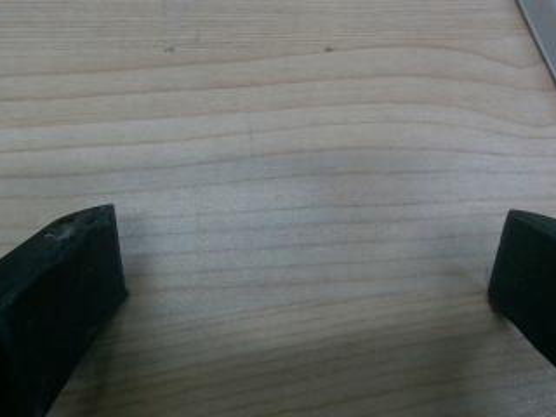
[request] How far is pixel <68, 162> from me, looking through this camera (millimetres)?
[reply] 111 mm
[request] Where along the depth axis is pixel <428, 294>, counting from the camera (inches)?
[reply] 3.8 in
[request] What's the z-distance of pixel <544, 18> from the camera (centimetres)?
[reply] 13.7 cm
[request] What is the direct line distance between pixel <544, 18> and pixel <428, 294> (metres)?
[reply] 0.115 m
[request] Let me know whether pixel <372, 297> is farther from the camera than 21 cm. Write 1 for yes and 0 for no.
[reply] 0
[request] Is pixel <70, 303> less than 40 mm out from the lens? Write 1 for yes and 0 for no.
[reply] 0
